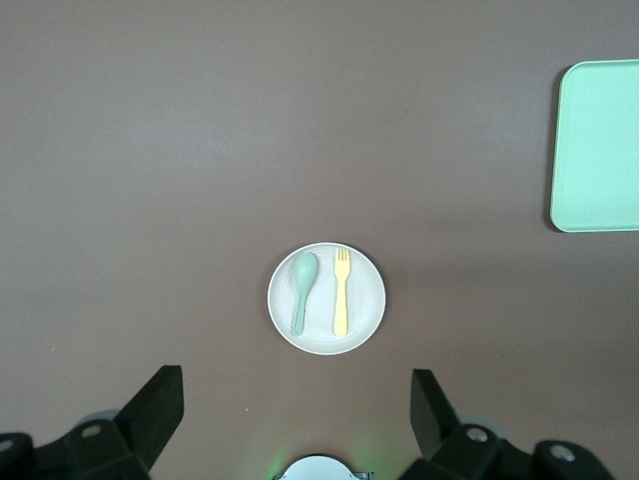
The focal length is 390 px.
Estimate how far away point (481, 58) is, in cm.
60.1
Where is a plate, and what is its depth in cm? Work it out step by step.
Pixel: (364, 285)
Endpoints: (268, 298), (384, 298)
Size in the image = 384 - 268 = 116 px
Physical size ≈ 19.9 cm
Distance from the camera = focal length * physical size / size in the image = 390 * 19.9 / 116 = 66.9 cm
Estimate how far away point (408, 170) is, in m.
0.64
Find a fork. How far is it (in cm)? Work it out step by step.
Pixel: (342, 257)
Endpoints: (341, 335), (342, 248)
Size in the image = sqrt((342 - 341)^2 + (335 - 248)^2) = 87 px
Physical size ≈ 15.5 cm
Distance from the camera = focal length * physical size / size in the image = 390 * 15.5 / 87 = 69.5 cm
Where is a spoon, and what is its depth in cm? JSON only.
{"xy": [307, 262], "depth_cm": 64.5}
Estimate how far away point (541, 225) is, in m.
0.65
